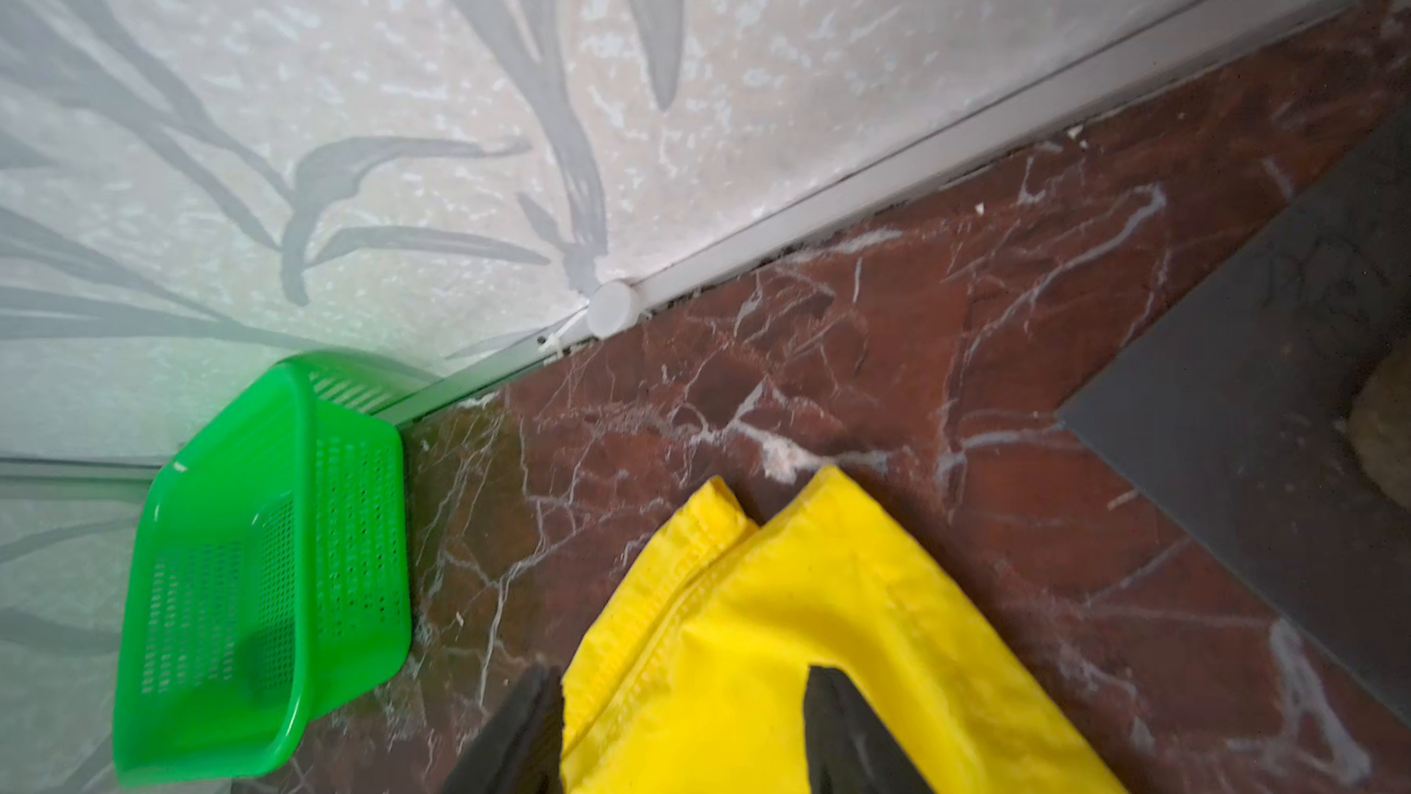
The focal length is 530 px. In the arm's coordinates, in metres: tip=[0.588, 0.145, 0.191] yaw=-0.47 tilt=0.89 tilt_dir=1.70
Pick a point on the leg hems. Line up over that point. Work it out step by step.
Leg hems: at (725, 529)
Where the gripper would land: (907, 591)
Gap right in the image: about -0.086 m
Gap up in the image: about 0.022 m
Image right, in the arm's axes = (cos(yaw), sin(yaw)) = (cos(-0.47), sin(-0.47)) = (0.892, -0.453)
Image up, in the arm's axes = (-sin(yaw), cos(yaw)) = (0.453, 0.892)
Move = gap right * image right + gap up * image up = -0.086 * (0.892, -0.453) + 0.022 * (0.453, 0.892) = (-0.067, 0.059) m
Goal = tip + move = (0.588, 0.145) + (-0.067, 0.059) = (0.521, 0.204) m
Length of the move = sqrt((-0.067)^2 + 0.059^2) = 0.089 m
Lined up before moving (within 0.02 m)? 0.089 >= 0.02, so no
